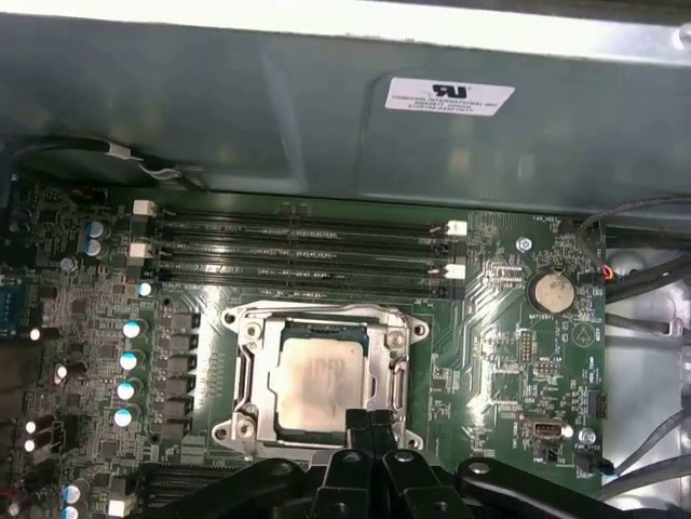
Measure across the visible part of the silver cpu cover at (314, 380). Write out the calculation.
True size ≈ 8.3 cm
Endpoints: (236, 376), (407, 385)
Size in pixels = √((407 − 236)² + (385 − 376)²) = 171 px
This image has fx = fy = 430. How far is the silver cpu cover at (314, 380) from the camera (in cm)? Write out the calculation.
Depth = focal length × true size ÷ size in pixels = 430 × 8.3 ÷ 171 = 20.9 cm
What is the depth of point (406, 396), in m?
0.21
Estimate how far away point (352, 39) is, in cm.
7.1
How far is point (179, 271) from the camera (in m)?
0.21
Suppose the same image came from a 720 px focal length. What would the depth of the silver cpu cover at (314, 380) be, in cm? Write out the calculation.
Depth = focal length × true size ÷ size in pixels = 720 × 8.3 ÷ 171 = 34.9 cm
